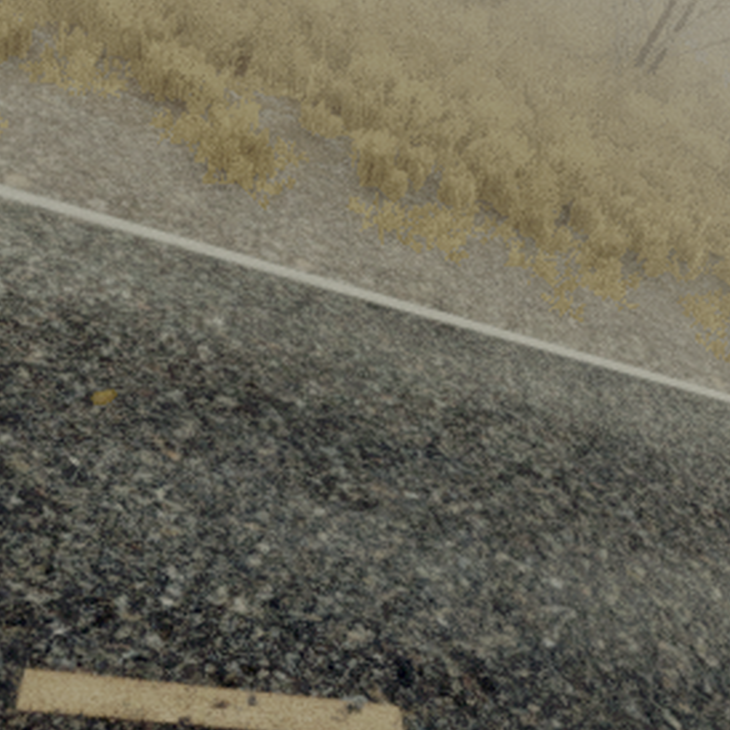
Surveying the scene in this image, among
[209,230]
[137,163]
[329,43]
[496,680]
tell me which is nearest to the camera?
[496,680]

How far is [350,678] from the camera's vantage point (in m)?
3.51

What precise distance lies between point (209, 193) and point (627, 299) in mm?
4132

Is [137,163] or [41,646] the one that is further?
[137,163]

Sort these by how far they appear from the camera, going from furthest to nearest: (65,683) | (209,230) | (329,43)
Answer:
(329,43) > (209,230) > (65,683)

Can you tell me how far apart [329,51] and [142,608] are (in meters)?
8.47

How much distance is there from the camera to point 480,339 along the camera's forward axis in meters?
6.52

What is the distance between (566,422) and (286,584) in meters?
2.82

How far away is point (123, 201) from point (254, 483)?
300 centimetres

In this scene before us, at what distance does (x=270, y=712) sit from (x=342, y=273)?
164 inches

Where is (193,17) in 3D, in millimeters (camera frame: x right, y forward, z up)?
(-1662, 9447, 3298)

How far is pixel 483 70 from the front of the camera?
39.7 ft

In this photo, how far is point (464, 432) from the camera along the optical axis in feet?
17.6

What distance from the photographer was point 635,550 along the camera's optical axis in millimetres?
4971

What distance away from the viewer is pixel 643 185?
1094 cm

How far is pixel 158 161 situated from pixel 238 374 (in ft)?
9.36

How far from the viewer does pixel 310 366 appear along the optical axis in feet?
17.6

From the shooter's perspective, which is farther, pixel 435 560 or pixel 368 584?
pixel 435 560

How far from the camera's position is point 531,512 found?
491 cm

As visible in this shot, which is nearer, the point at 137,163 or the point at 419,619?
the point at 419,619

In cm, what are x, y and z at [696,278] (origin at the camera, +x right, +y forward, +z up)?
(376, 981, 90)

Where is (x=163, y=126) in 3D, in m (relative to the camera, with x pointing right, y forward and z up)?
(-1.63, 7.68, 1.86)

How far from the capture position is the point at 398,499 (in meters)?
4.58
